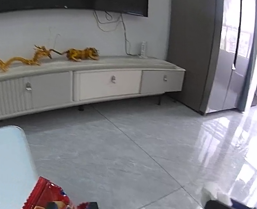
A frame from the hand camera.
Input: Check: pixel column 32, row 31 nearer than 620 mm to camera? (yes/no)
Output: no
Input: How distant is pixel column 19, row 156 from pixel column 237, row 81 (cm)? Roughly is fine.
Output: About 243 cm apart.
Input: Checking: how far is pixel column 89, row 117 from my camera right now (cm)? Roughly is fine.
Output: Its depth is about 151 cm.
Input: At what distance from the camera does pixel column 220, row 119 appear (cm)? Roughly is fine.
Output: 201 cm.
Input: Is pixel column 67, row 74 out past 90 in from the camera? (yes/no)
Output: no
